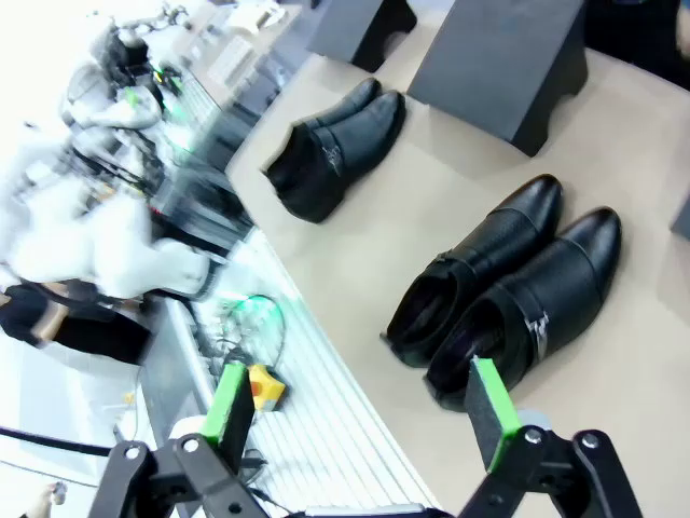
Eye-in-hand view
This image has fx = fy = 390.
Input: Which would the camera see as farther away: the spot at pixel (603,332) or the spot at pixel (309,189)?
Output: The spot at pixel (309,189)
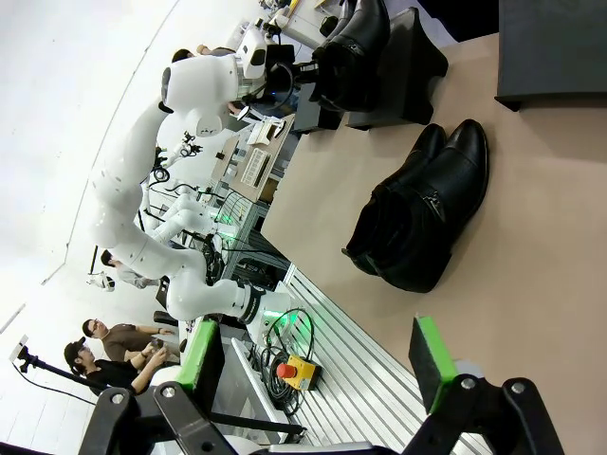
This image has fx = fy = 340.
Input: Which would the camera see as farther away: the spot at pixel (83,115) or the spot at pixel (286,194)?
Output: The spot at pixel (83,115)
